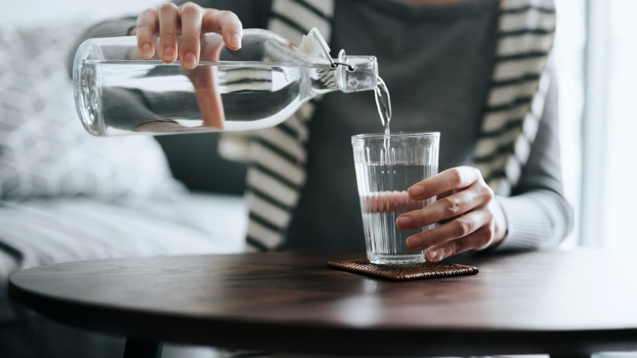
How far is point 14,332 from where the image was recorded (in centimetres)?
112

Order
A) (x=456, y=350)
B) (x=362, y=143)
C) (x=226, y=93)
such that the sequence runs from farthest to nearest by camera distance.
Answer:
(x=226, y=93), (x=362, y=143), (x=456, y=350)

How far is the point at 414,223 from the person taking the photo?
0.60 meters

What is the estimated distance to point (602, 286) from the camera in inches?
21.8

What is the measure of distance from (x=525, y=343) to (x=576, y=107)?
83.8 inches

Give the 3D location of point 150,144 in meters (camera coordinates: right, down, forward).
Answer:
(-0.56, -0.12, 1.93)

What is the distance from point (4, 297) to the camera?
1106 mm

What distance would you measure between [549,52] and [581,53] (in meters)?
1.18

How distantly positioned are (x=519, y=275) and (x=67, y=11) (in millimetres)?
2236

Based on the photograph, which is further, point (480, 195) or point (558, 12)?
point (558, 12)

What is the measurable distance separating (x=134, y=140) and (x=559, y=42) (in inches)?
65.4

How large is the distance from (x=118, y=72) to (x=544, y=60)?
0.89 meters

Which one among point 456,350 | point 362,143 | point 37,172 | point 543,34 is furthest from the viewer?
point 37,172

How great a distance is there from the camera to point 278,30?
122cm

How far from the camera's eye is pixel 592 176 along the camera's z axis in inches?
88.4

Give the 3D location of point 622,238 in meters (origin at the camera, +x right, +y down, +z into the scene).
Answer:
(1.14, 0.22, 2.15)

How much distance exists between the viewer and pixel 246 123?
79 cm

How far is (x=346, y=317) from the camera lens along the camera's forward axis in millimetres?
404

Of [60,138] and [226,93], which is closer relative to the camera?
[226,93]

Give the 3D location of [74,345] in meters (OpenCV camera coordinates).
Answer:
(-0.51, 0.35, 1.20)

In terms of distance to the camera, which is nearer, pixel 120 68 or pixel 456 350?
pixel 456 350

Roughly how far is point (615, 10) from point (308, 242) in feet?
5.34

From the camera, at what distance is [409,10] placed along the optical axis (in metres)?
1.27
